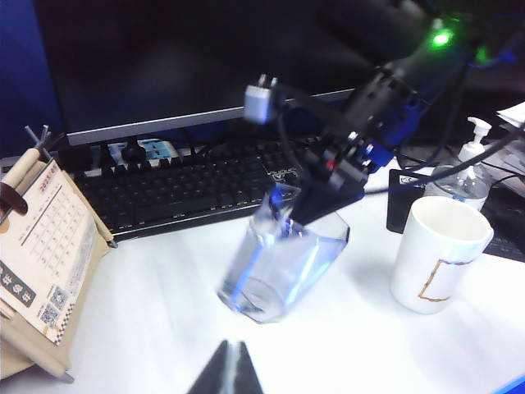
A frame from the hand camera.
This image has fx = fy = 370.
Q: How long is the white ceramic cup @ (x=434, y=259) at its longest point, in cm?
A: That's around 14.1 centimeters.
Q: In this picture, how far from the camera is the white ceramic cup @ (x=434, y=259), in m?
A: Roughly 0.398 meters from the viewpoint.
